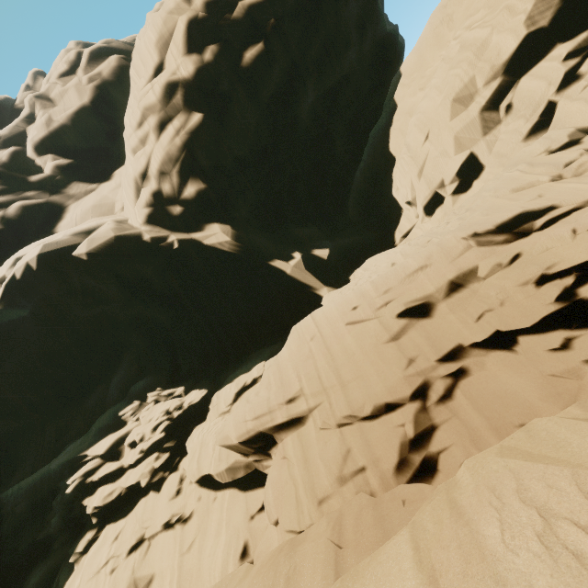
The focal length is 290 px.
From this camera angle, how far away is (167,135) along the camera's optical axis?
21.9 metres

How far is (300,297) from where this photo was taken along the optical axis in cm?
1855

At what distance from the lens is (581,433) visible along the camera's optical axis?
7.73 ft

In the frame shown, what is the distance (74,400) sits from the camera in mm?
21406

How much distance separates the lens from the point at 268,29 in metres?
22.1

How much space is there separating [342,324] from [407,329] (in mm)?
2559

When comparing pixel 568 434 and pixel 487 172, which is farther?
pixel 487 172

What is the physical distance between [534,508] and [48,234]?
3704 cm

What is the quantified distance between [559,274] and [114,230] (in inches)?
956

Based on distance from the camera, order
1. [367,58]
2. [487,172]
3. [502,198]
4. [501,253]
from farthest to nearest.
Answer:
[367,58] > [487,172] > [502,198] > [501,253]

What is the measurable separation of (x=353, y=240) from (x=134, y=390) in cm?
1751

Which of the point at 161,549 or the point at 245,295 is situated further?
the point at 245,295

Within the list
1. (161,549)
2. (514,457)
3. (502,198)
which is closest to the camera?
(514,457)

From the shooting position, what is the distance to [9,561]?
15.2 meters

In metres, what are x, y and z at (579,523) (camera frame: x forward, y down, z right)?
(1.73, 1.35, 1.68)

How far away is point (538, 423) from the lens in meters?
2.73

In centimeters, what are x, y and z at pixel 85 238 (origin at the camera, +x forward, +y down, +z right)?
(2139, -404, -1514)

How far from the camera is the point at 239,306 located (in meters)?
20.0

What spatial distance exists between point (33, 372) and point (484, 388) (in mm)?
26577

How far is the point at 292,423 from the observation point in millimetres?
10758

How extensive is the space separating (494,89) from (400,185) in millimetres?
5894

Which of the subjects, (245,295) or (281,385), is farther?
(245,295)

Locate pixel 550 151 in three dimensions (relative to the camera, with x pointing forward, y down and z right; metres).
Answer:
(10.59, -5.15, 9.25)
